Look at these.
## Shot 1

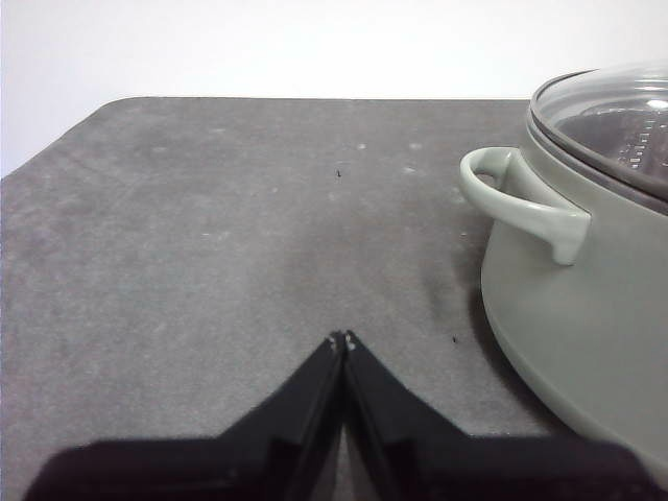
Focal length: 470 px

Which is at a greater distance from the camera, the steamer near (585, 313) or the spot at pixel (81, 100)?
the spot at pixel (81, 100)
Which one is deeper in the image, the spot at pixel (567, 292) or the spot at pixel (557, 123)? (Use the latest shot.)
the spot at pixel (557, 123)
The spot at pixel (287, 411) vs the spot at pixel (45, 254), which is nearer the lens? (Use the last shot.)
the spot at pixel (287, 411)
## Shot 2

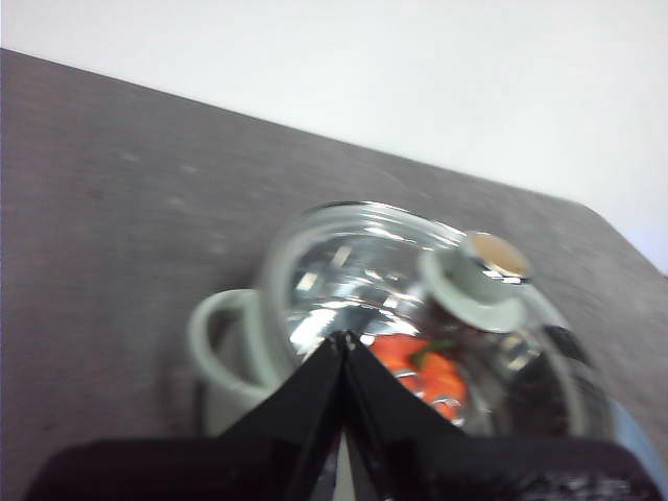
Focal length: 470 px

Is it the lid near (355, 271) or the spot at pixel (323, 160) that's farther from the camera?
the spot at pixel (323, 160)
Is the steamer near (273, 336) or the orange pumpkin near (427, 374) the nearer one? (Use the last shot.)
the steamer
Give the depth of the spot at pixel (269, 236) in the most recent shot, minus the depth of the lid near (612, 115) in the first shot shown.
0.241 m
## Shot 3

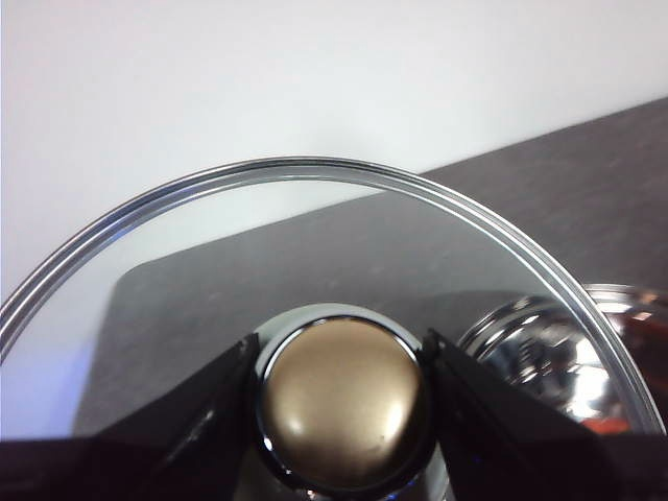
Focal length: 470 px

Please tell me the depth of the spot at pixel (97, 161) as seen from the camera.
around 0.728 m
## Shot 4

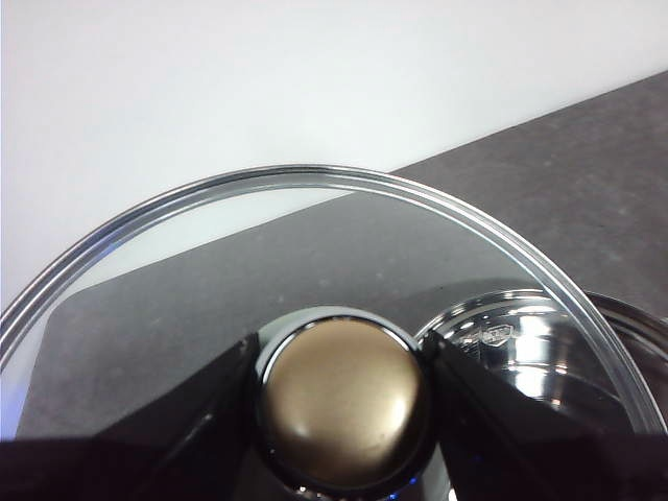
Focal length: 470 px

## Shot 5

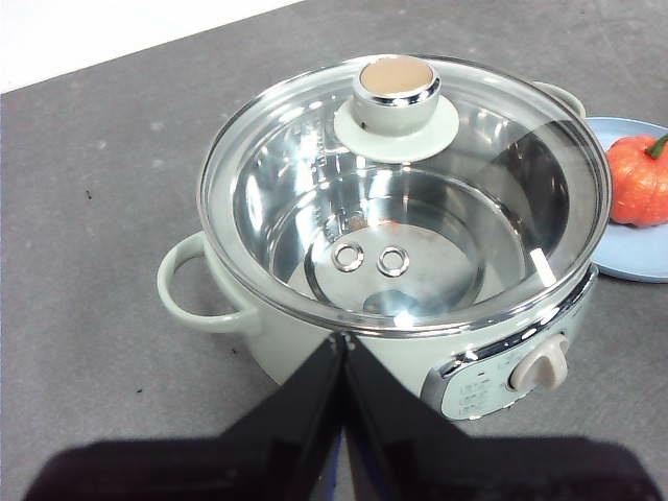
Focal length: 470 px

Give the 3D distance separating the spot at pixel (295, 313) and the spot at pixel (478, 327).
around 0.088 m
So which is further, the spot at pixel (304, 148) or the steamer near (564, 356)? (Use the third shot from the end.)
the spot at pixel (304, 148)
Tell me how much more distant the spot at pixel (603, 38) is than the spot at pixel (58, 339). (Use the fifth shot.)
around 0.230 m
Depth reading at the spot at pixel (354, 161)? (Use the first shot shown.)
around 0.545 m
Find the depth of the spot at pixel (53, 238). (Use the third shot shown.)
around 0.797 m
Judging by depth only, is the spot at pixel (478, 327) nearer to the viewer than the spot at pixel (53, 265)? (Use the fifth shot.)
yes
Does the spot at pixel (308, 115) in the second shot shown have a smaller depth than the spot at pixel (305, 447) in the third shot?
no
